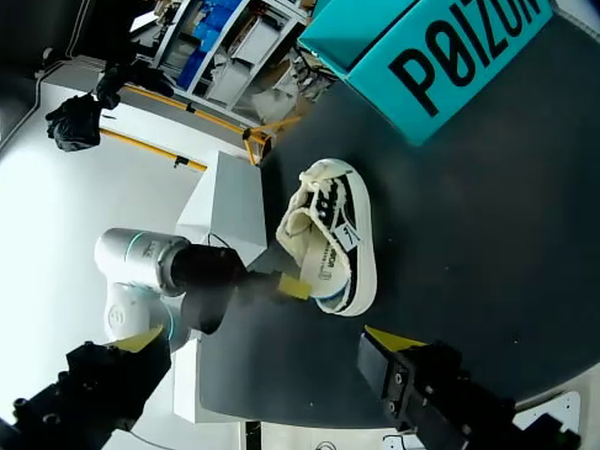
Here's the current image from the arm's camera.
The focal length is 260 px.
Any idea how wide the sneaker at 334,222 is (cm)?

12.7 cm.

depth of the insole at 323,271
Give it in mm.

326 mm.

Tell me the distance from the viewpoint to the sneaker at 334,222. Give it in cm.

32.0 cm.

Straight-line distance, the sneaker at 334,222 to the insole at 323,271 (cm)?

6.4 cm.

